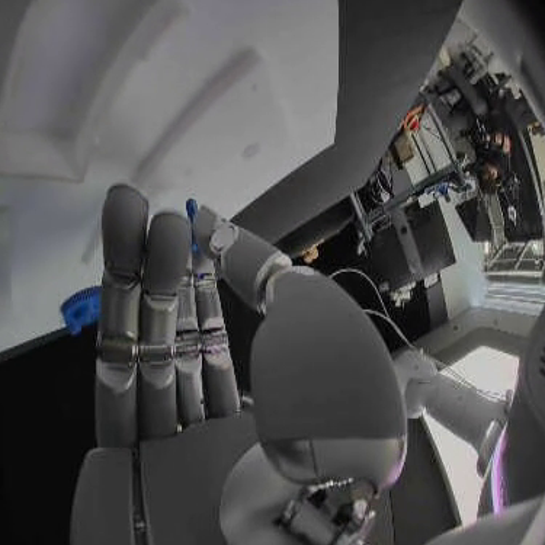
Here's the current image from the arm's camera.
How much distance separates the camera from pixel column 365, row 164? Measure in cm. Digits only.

36.5

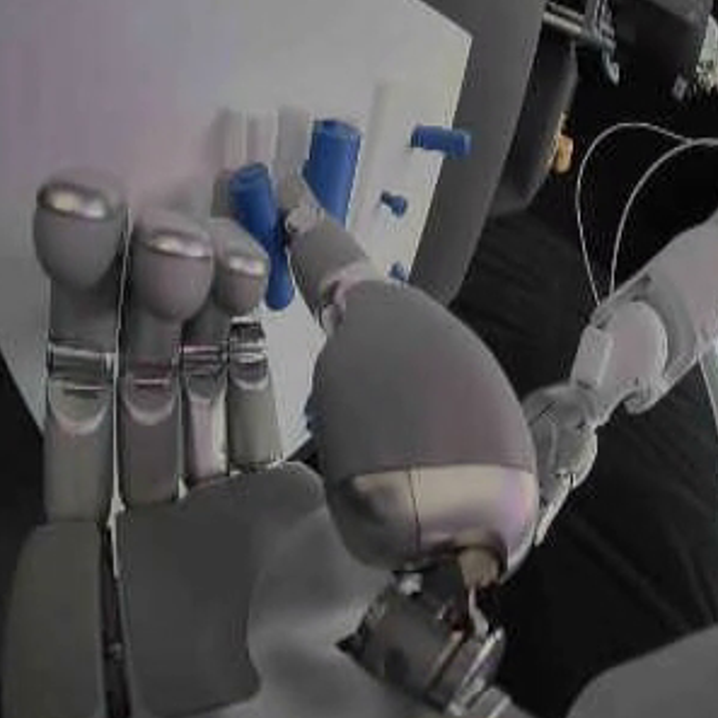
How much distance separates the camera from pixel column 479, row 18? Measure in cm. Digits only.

24.6

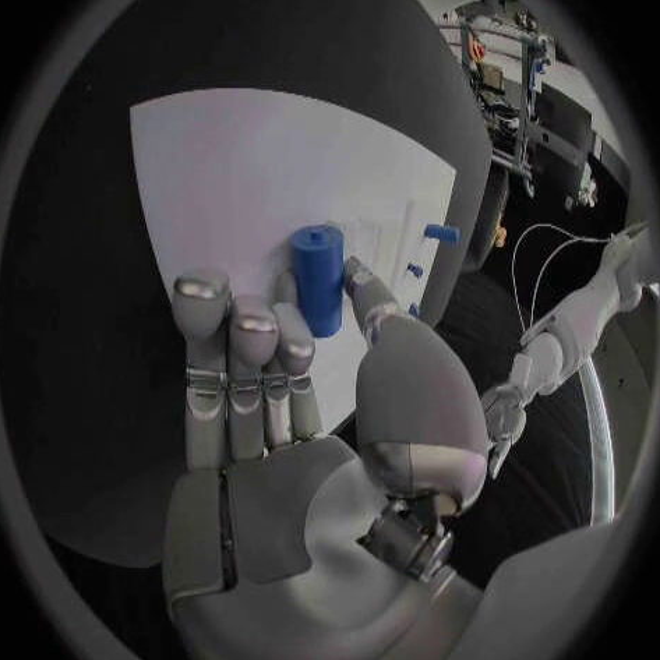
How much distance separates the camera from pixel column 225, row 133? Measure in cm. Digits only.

6.0

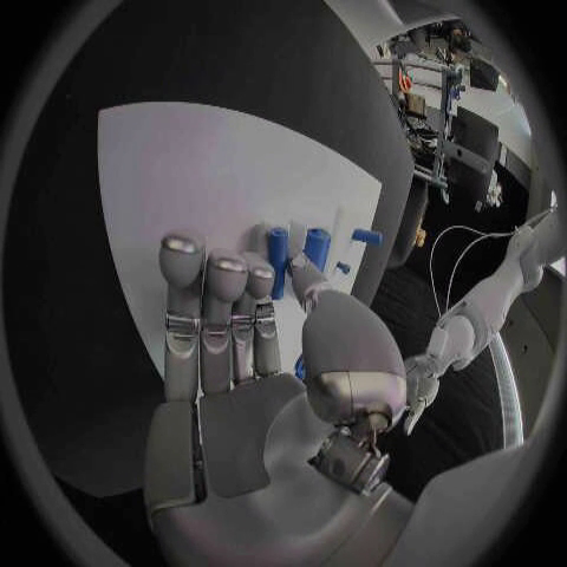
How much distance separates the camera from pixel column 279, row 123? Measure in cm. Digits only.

9.9

